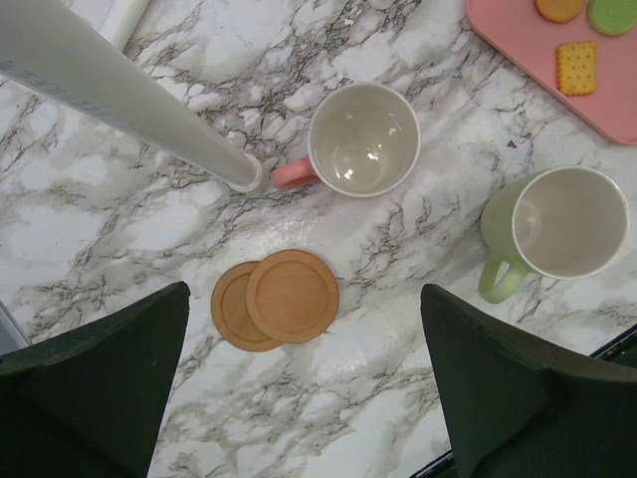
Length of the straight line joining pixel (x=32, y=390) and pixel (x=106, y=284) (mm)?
around 375 mm
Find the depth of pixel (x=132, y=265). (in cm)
around 39.9 cm
